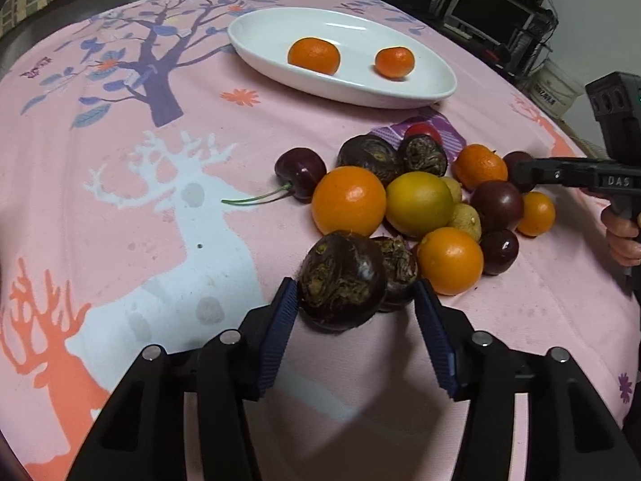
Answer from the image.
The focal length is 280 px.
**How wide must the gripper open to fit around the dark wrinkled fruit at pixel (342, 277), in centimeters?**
Roughly 3 centimeters

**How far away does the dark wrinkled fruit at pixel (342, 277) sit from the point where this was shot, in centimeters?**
Roughly 10 centimeters

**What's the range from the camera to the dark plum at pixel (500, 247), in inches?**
Roughly 6 inches

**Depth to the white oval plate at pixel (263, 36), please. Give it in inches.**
Roughly 10 inches

